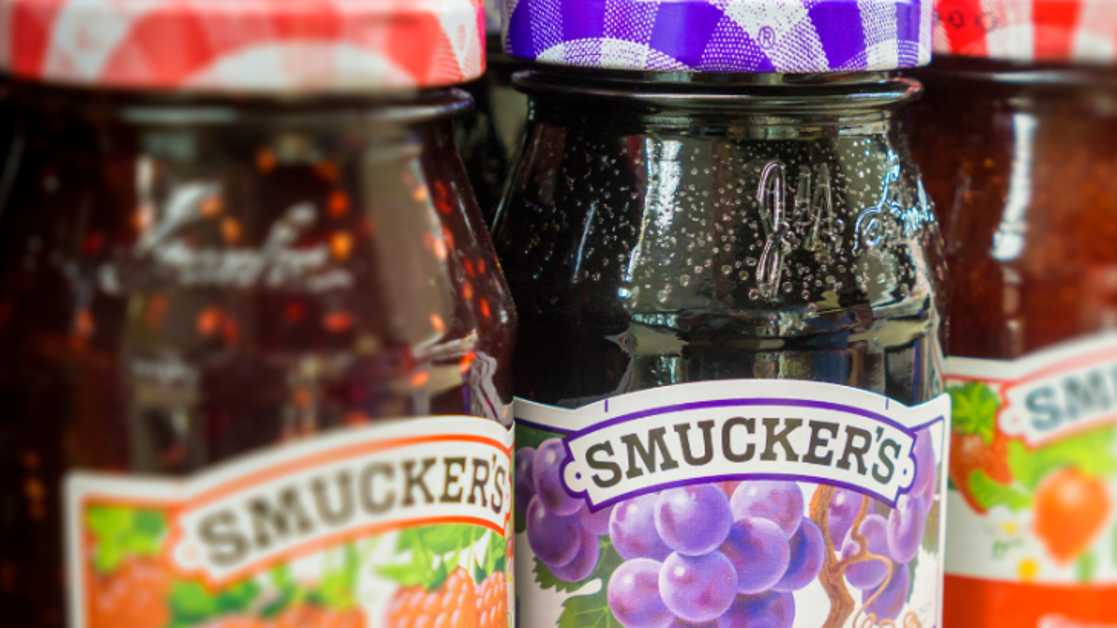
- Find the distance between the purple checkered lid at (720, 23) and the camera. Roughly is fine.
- 336 millimetres.
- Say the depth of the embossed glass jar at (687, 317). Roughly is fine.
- 344 millimetres.
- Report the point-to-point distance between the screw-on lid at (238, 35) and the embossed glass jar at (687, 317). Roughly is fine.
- 76 millimetres.
